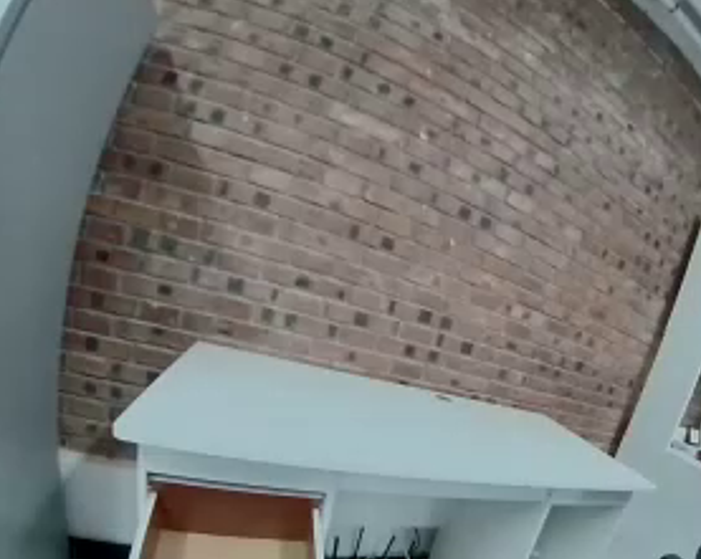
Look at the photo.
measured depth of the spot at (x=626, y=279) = 1.36 metres
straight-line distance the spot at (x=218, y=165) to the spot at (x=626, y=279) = 1.53 metres
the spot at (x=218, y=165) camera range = 1.12 metres
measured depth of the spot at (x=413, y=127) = 1.20 metres
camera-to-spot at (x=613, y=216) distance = 1.33 metres
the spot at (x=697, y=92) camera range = 1.37 metres
